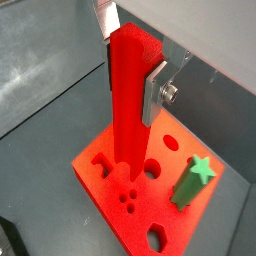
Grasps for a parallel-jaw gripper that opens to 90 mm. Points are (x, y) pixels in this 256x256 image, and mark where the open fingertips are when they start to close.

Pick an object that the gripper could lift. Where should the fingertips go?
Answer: [[178, 162], [208, 199]]

